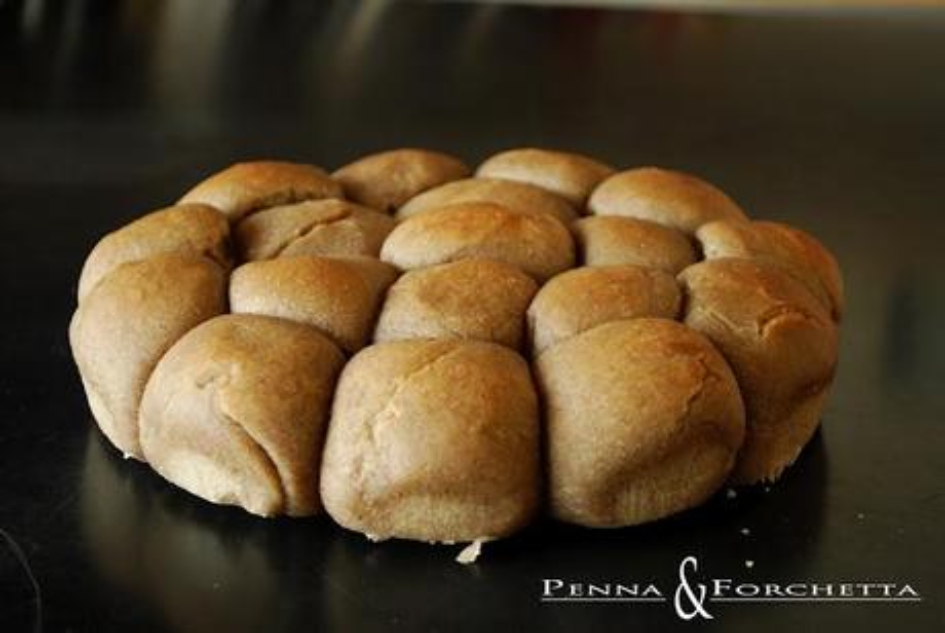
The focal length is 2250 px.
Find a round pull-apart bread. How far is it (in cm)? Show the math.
Location: (459, 340)
Opposite edges: (70, 340), (835, 346)
Apparent size = √((835 − 70)² + (346 − 340)²) = 765 px
Physical size ≈ 24.1 cm
Distance from the camera = focal length × physical size ÷ apparent size = 2250 × 24.1 ÷ 765 = 70.9 cm
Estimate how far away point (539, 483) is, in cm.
68.8
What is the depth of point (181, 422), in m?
0.693
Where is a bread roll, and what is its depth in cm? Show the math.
Location: (765, 354)
Opposite edges: (738, 259), (796, 457)
Apparent size = √((796 − 738)² + (457 − 259)²) = 206 px
Physical size ≈ 6.6 cm
Distance from the camera = focal length × physical size ÷ apparent size = 2250 × 6.6 ÷ 206 = 72.1 cm
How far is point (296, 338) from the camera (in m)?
0.695
